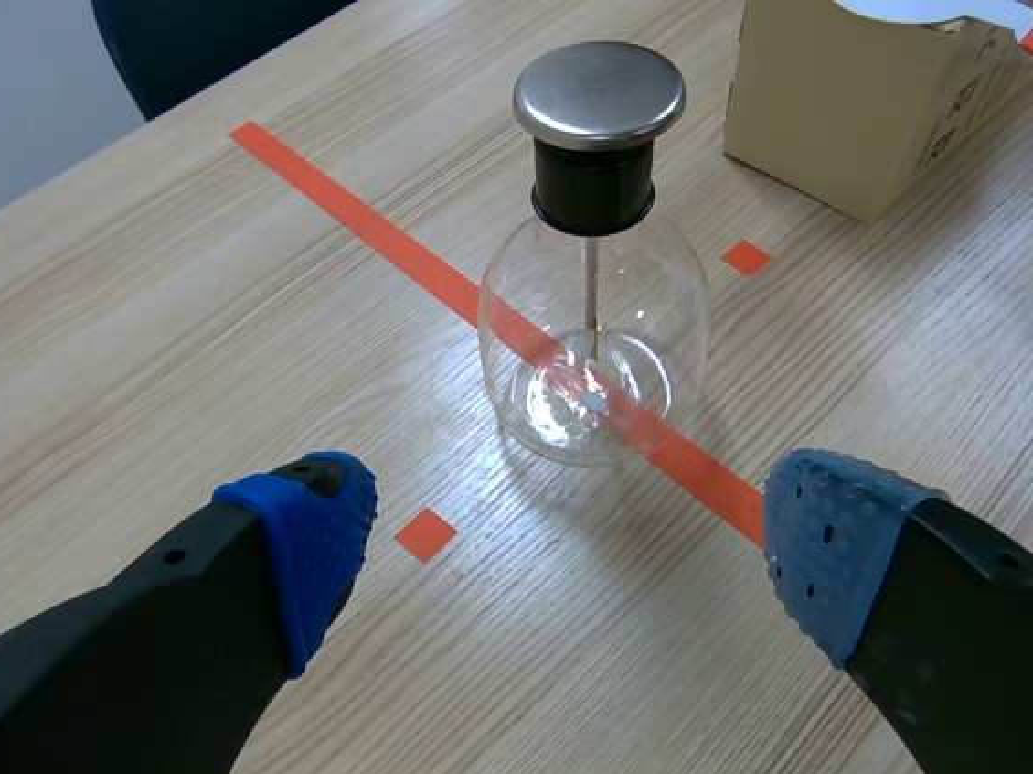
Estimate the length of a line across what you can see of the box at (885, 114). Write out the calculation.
Physical size ≈ 13.3 cm
Edges: (729, 94), (976, 127)
Size in pixels = √((976 − 729)² + (127 − 94)²) = 249 px
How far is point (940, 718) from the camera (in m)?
0.088
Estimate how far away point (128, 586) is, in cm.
8.0
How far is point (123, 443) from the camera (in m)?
0.354
